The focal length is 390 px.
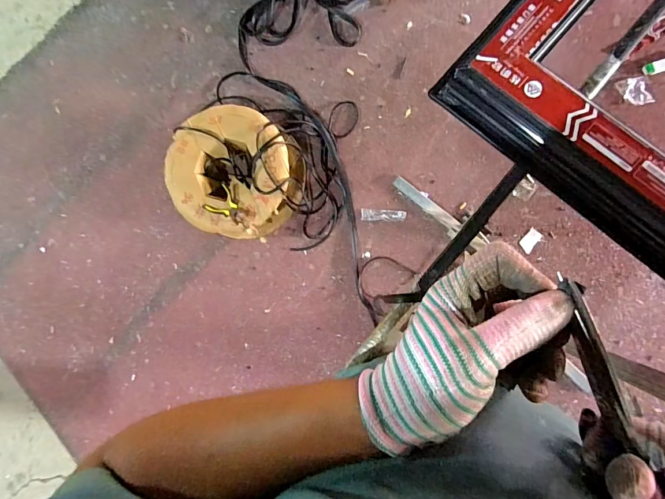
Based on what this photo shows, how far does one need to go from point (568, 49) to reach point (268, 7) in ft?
4.096

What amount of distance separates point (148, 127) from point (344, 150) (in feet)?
2.898

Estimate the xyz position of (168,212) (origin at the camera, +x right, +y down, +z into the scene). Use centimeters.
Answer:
(-69.3, -16.0, 172.0)

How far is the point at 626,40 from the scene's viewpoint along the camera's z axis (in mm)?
528

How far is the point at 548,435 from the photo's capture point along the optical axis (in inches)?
10.81

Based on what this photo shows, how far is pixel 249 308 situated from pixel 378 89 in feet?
3.341

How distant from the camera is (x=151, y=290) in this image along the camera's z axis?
1684mm

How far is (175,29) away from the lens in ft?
5.793

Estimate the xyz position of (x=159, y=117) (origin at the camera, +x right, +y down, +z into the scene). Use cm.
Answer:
(-75.0, -58.0, 174.1)

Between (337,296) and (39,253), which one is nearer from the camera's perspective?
(337,296)

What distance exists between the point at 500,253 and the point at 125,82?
201.9 cm

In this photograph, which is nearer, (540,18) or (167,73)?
(540,18)

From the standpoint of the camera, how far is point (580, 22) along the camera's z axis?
54.57 inches

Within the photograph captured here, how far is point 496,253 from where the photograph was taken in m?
0.223

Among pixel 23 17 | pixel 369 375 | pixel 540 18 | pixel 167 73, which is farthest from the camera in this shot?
pixel 23 17

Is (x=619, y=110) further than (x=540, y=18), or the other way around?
(x=619, y=110)

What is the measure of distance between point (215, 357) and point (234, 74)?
1.180 m

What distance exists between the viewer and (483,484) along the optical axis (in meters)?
0.227

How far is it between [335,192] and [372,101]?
40.0cm

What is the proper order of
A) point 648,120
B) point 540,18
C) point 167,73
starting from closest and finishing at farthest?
point 540,18 < point 648,120 < point 167,73

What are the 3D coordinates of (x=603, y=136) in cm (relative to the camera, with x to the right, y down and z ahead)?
(34.0, -14.2, 44.8)

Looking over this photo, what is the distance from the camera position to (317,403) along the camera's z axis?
27.2 cm

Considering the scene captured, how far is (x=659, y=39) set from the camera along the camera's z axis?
1357 mm
